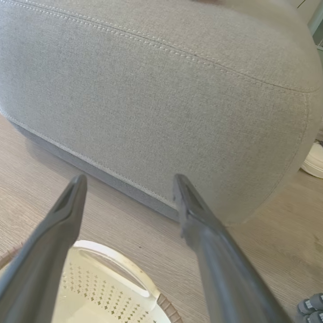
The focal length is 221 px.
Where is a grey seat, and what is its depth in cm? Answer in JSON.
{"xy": [156, 89], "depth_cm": 26.4}
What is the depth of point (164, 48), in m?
0.249
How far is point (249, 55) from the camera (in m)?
0.238
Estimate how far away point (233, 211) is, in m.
0.324
